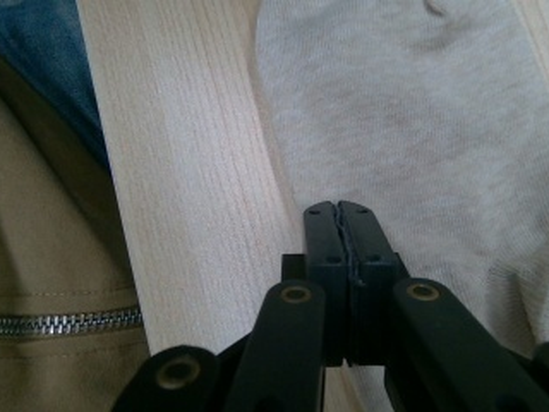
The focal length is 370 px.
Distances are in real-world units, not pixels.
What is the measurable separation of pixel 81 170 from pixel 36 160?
0.025 meters

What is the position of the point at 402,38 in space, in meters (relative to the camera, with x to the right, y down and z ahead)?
(0.041, -0.053, 0.115)

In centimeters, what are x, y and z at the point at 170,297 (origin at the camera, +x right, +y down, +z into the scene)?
(-3.3, 2.9, 12.1)

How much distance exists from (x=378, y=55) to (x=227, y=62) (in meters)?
0.049

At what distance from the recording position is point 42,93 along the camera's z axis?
0.206m

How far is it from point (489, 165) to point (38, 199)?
0.525 ft

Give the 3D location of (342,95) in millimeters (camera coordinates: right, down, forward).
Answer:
(22, -35, 117)

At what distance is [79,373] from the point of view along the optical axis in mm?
140

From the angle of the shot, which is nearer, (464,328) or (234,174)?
(464,328)

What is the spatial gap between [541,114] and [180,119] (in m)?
0.113

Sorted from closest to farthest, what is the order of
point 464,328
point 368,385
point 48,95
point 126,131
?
1. point 464,328
2. point 368,385
3. point 126,131
4. point 48,95

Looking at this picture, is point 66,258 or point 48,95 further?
point 48,95

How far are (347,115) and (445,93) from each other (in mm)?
31

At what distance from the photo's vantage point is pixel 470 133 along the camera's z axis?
10.9cm

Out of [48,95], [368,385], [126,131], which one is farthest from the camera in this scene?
[48,95]

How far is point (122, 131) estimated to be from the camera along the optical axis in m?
0.130

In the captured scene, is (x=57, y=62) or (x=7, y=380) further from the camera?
(x=57, y=62)

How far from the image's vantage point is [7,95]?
172 mm

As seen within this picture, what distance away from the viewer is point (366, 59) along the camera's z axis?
117 mm

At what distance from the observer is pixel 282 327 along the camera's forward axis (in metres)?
0.054

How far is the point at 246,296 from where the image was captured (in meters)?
0.117

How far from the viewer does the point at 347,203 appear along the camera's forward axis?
0.294 feet

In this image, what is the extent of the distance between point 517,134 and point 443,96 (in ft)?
0.081
